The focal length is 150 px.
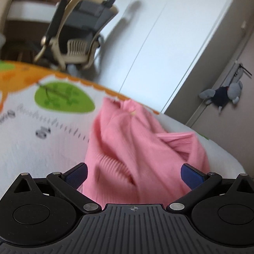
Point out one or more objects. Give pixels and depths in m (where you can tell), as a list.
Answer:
- green leaf (63, 97): 0.334 m
- office chair (78, 35): 0.846 m
- white play mat (25, 136): 0.207 m
- white wardrobe (162, 39): 0.757 m
- orange bird (4, 76)
- pink knitted sweater (133, 141)

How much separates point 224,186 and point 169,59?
32.35 inches

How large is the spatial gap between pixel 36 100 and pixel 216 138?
1259mm

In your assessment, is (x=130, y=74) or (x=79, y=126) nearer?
(x=79, y=126)

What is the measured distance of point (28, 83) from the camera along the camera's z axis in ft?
1.027

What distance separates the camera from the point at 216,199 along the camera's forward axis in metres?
0.058

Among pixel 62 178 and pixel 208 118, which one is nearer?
pixel 62 178

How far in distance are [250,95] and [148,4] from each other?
1045 millimetres

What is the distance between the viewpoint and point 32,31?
99.3 centimetres

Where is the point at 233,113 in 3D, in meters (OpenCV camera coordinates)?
(0.855, -0.113, 0.947)

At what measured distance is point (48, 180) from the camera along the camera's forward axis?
0.083 m

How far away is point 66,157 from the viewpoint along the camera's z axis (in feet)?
0.701

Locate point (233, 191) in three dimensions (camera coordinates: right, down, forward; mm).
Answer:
(59, 36, 59)

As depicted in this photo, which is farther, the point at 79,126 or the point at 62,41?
the point at 62,41

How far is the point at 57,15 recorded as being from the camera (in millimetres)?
547

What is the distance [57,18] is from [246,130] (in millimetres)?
1512

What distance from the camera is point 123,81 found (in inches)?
40.78

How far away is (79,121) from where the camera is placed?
0.966 feet
